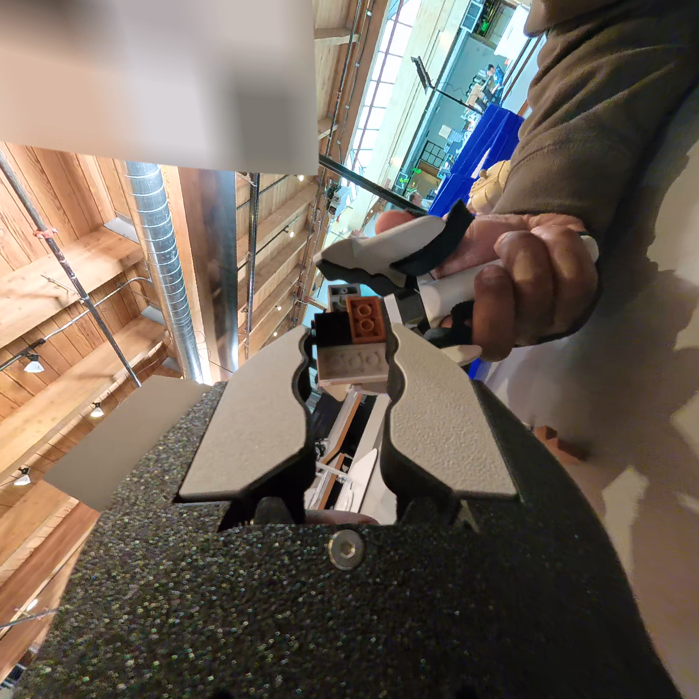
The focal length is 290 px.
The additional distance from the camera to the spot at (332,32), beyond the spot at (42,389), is 1.33 metres.
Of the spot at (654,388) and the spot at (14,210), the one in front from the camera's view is the spot at (654,388).
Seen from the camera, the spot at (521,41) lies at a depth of 4.19 metres.
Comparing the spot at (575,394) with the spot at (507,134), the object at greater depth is the spot at (507,134).
